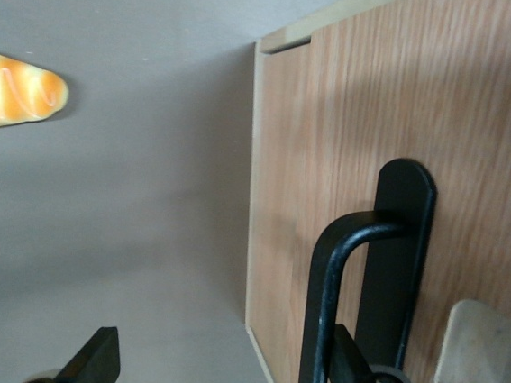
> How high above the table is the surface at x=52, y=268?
0.000 metres
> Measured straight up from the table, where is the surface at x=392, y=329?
0.261 metres
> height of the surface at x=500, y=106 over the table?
0.279 metres
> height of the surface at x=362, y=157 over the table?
0.218 metres
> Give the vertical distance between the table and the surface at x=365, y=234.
0.260 metres
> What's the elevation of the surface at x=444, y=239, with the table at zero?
0.271 metres
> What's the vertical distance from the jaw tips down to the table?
0.226 metres
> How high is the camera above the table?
0.364 metres
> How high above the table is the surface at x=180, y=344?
0.000 metres
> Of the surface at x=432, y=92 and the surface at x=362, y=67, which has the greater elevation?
the surface at x=432, y=92
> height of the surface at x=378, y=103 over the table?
0.223 metres
